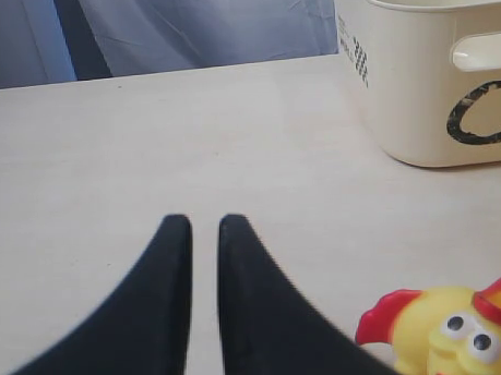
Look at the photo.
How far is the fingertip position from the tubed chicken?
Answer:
Measured from the fingertips, the tubed chicken is 17.2 centimetres away.
